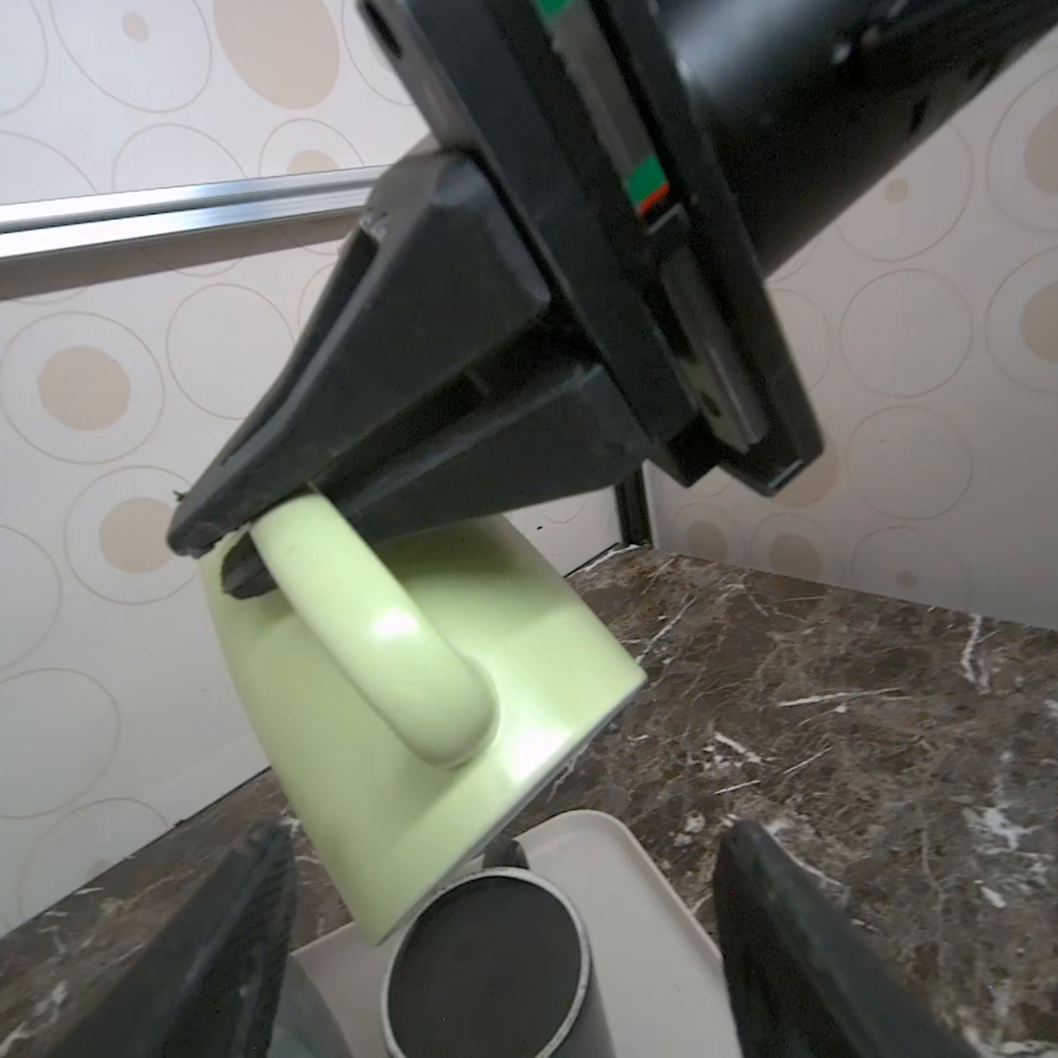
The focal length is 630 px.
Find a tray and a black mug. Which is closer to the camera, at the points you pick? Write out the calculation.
Tray: pixel (594, 835), depth ≈ 39.2 cm
Black mug: pixel (490, 956), depth ≈ 23.6 cm
Comparison: 23.6 < 39.2
Closer to the camera: black mug
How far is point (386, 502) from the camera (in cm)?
10.5
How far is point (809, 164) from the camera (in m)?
0.10
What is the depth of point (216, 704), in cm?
55.1
